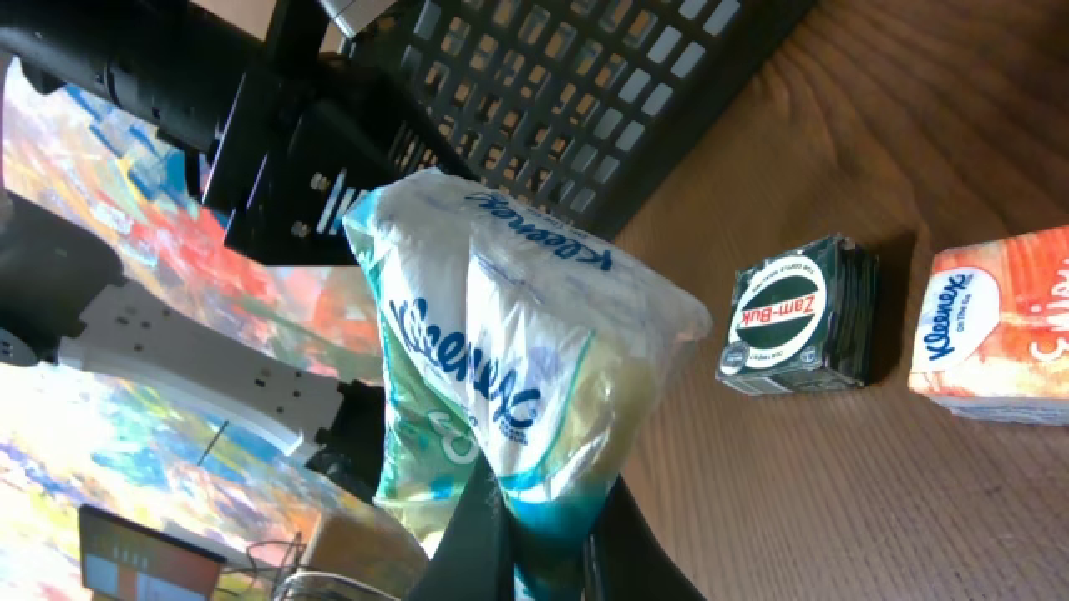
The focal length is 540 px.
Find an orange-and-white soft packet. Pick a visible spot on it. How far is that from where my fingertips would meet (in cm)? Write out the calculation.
Where the fingertips would meet: pixel (528, 497), depth ≈ 9.5 cm
Orange-and-white soft packet: pixel (989, 369), depth ≈ 15.0 cm
Ahead = object depth - fingertip depth = 15.0 - 9.5 = 5.5 cm
Right of the fingertips ≈ 12.9 cm
Down from the fingertips ≈ -1.5 cm
Straight-line distance = sqrt(ahead^2 + right^2 + down^2) = sqrt(5.5^2 + 12.9^2 + (-1.5)^2) = 14.1 cm
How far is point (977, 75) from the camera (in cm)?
23.1
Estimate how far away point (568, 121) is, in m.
0.442
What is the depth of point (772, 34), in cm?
39.4
